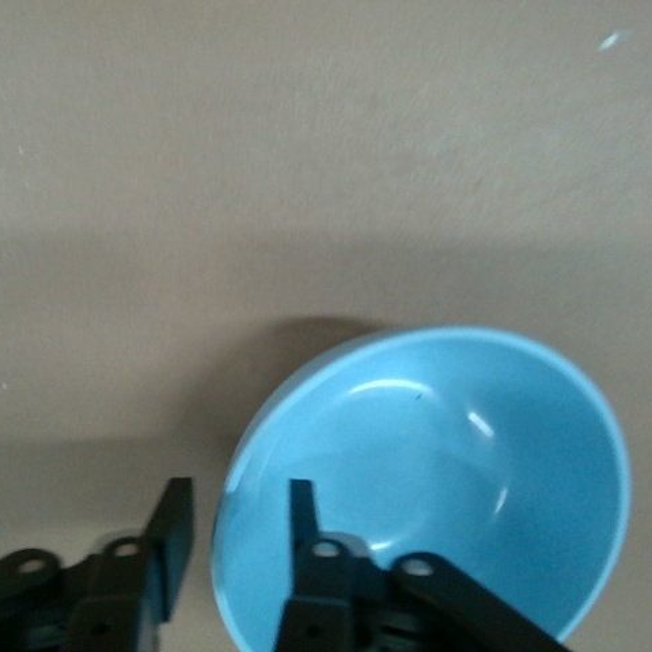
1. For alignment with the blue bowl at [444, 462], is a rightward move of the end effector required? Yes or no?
Yes.
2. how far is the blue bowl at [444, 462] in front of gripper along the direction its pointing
3.2 centimetres.
